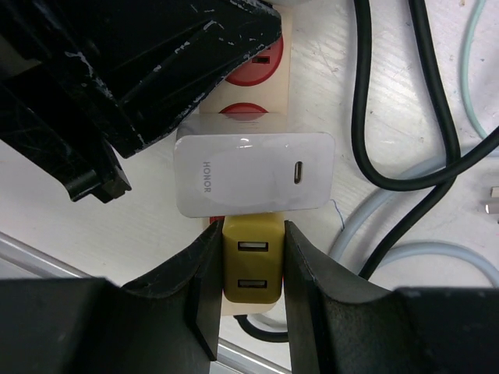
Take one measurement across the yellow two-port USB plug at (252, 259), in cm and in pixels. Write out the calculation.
Actual size ≈ 2.5 cm
Edge pixels: (223, 259), (282, 259)
Size in the image = 282 − 223 = 59 px
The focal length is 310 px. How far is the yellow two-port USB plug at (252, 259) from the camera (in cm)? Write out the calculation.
Distance = focal length × actual size ÷ size in the image = 310 × 2.5 ÷ 59 = 13.1 cm
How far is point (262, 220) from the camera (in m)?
0.12
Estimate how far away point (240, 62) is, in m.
0.13
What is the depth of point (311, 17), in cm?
16.6
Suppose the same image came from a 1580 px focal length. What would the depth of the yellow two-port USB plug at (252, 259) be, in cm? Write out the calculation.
Distance = focal length × actual size ÷ size in the image = 1580 × 2.5 ÷ 59 = 66.9 cm
